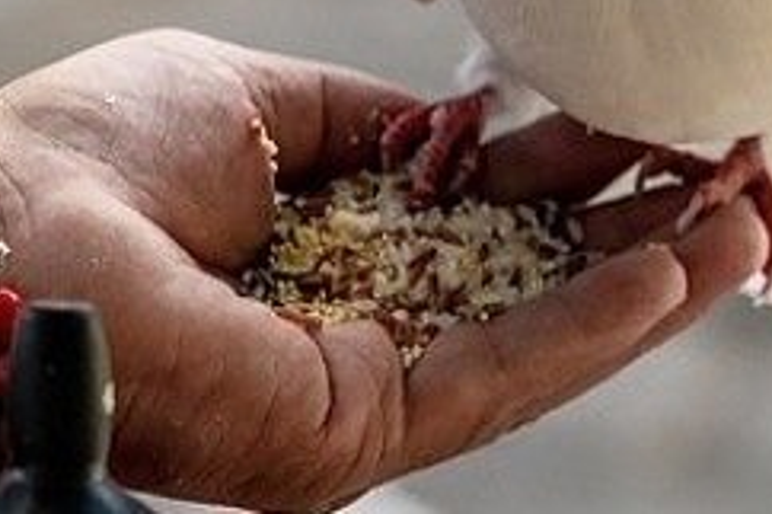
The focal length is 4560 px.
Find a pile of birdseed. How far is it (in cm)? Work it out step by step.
Location: (406, 260)
Endpoints: (240, 279), (582, 257)
Size in the image = sqrt((582 - 240)**2 + (279 - 257)**2) = 343 px
True size ~ 6.7 cm
Distance = focal length * true size / size in the image = 4560 * 6.7 / 343 = 89.1 cm
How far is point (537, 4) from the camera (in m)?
0.82
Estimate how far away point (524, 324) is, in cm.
87.8
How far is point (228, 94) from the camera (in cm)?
90.6
